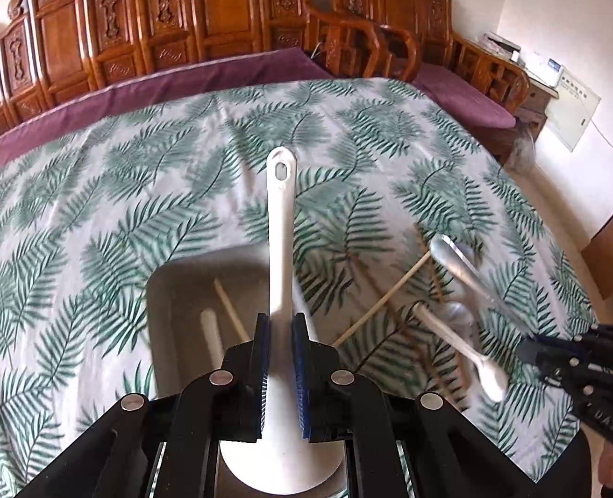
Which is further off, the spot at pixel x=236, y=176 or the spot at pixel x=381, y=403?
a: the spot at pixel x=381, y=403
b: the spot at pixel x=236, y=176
b
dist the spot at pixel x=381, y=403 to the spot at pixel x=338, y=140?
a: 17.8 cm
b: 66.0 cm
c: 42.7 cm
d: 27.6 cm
c
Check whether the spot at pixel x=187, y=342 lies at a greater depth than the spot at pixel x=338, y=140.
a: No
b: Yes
a
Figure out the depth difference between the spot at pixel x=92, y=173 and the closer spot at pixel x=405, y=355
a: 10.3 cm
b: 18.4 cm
a
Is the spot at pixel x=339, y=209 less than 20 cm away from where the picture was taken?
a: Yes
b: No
b
